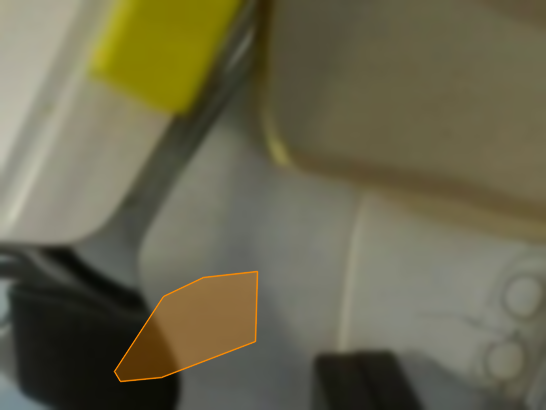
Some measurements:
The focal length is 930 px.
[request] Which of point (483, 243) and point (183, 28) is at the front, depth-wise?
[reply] That's point (183, 28).
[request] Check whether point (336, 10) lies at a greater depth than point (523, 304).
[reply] No
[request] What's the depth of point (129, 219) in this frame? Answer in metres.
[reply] Its depth is about 0.167 m.
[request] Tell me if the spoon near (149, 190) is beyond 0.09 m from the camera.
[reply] Yes
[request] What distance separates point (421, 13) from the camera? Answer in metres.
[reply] Maybe 0.158 m.
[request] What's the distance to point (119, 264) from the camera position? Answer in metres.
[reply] Looks like 0.167 m.
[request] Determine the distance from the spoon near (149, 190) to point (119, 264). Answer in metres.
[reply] Close to 0.015 m.
